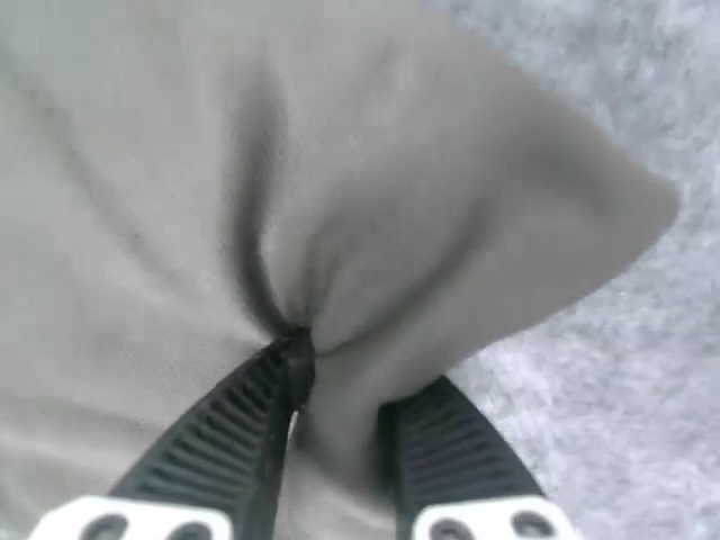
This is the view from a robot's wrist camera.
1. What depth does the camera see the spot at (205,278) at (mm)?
Looks like 130mm.
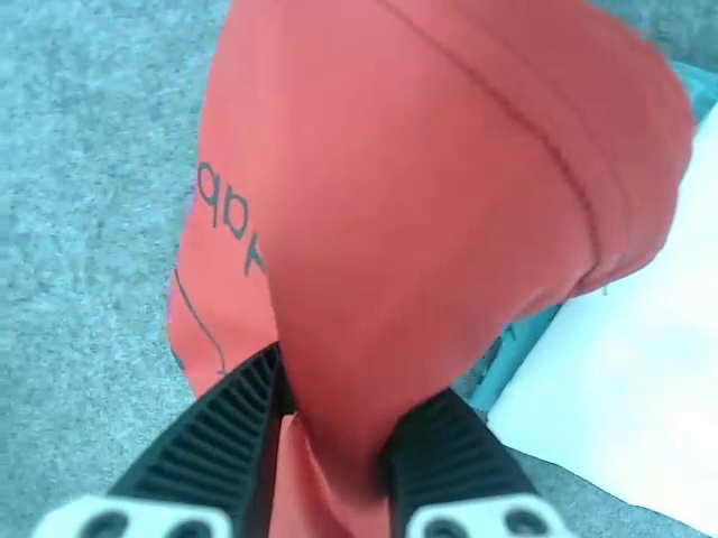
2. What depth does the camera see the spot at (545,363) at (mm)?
Looks like 216mm.
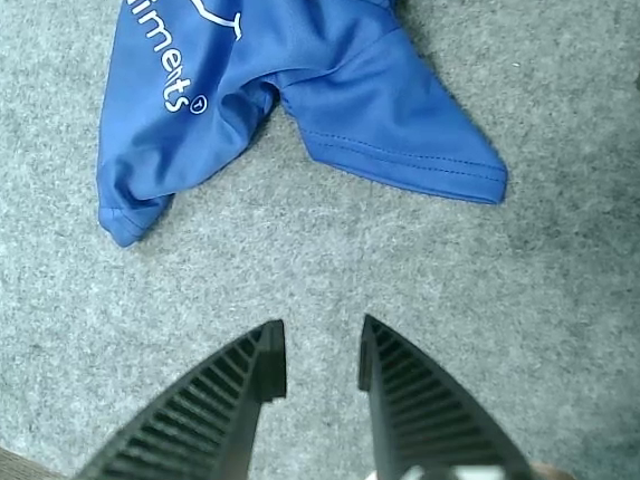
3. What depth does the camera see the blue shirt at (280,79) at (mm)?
Looks like 258mm.
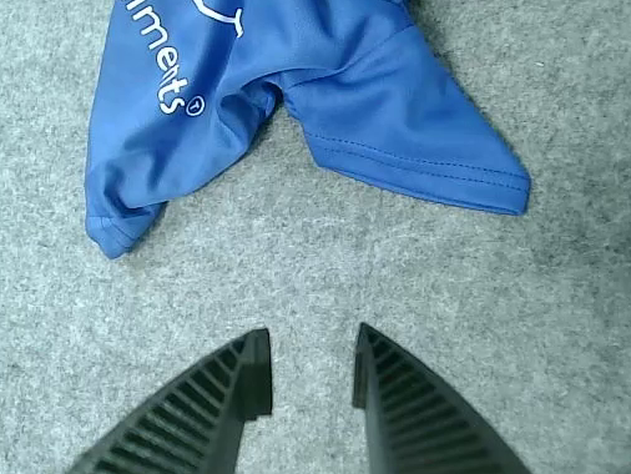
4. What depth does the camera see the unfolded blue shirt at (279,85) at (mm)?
Looks like 275mm.
